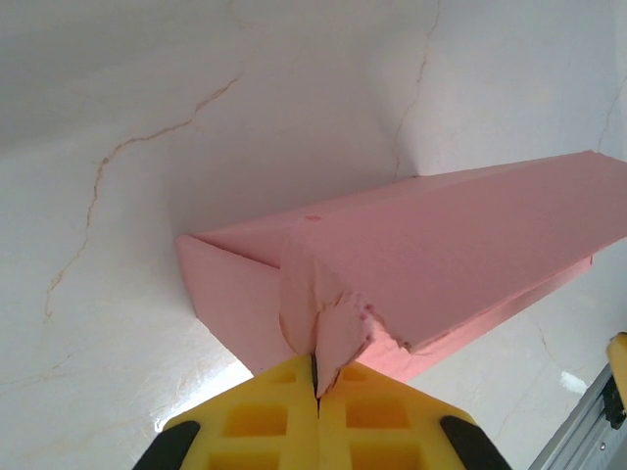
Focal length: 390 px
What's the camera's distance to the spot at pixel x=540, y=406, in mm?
It's 378 mm away.
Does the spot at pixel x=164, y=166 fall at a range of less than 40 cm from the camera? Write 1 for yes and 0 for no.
1
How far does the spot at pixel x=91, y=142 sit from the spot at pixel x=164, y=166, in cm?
2.8 cm
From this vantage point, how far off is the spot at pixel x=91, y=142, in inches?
Around 5.8 in.
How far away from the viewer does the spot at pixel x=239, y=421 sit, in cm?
Around 6.7 cm.
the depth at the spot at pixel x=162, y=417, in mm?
The depth is 176 mm.
